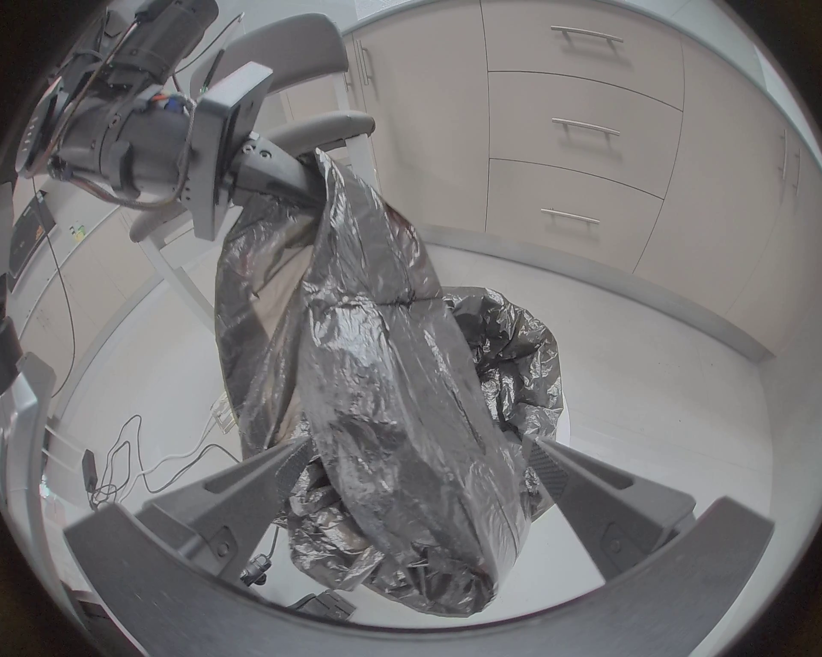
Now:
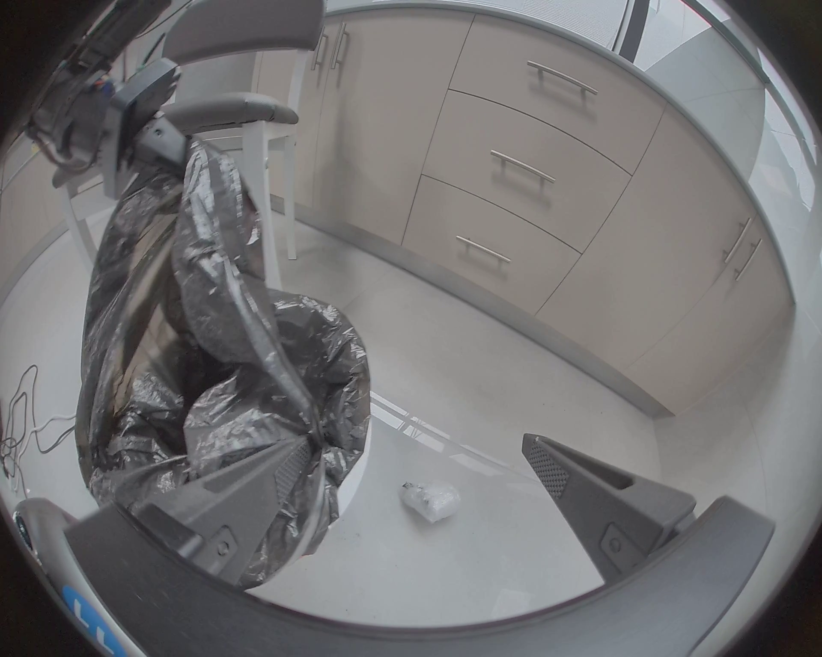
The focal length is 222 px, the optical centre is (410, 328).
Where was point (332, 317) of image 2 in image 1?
[496, 298]
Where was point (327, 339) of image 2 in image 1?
[502, 319]
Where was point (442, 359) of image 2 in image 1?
[556, 334]
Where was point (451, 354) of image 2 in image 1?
[562, 328]
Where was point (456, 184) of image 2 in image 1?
[526, 159]
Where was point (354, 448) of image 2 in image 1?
[555, 406]
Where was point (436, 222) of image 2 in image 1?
[516, 201]
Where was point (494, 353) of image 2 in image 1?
[602, 319]
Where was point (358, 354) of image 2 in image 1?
[537, 323]
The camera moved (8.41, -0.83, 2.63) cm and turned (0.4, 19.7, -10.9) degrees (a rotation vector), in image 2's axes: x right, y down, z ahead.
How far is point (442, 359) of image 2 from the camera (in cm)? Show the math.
Same point in image 1: (556, 334)
Lens distortion: too large to triangulate
Estimated depth ≈ 55.4 cm
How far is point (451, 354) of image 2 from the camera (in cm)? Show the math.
Same point in image 1: (562, 328)
Lens distortion: too large to triangulate
Estimated depth ≈ 57.2 cm
